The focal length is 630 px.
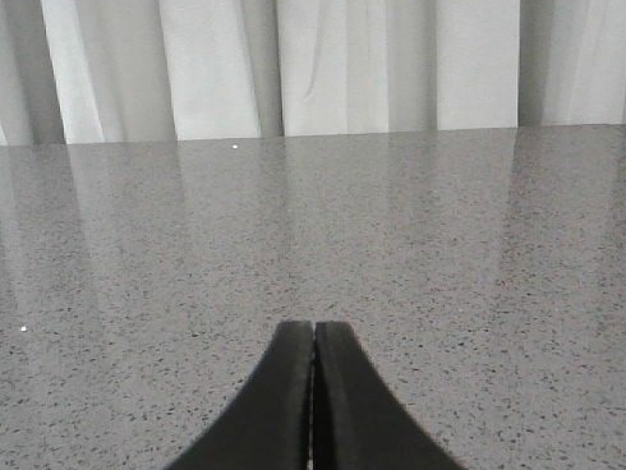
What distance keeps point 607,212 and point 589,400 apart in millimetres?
246

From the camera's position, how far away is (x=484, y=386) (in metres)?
0.31

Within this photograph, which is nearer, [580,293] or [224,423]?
[224,423]

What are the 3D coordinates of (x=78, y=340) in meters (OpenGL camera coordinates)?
(-0.132, -0.059, -0.359)

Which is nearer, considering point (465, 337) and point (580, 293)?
point (465, 337)

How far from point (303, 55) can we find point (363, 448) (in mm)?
673

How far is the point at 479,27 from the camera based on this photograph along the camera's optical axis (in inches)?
27.28

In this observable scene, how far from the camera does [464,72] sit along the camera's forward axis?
0.72 m

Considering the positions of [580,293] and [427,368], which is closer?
[427,368]

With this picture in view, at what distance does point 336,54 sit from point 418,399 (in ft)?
1.62

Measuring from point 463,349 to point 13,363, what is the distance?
240 mm

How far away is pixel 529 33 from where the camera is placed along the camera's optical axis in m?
0.72

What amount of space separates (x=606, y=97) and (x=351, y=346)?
73.2cm

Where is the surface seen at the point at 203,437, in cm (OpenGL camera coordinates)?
(-1.3, -2.4, -7.6)

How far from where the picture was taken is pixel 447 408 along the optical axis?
0.29m

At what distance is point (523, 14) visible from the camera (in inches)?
28.01

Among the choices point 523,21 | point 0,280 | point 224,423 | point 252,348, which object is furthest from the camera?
point 523,21

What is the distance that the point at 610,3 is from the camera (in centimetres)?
68.1

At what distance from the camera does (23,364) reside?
0.34 m

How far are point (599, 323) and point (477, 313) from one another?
66mm

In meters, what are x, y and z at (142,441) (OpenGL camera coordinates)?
(-0.075, -0.091, -0.283)

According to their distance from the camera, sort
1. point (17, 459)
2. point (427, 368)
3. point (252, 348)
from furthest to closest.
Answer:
1. point (252, 348)
2. point (427, 368)
3. point (17, 459)

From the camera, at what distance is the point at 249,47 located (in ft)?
2.35
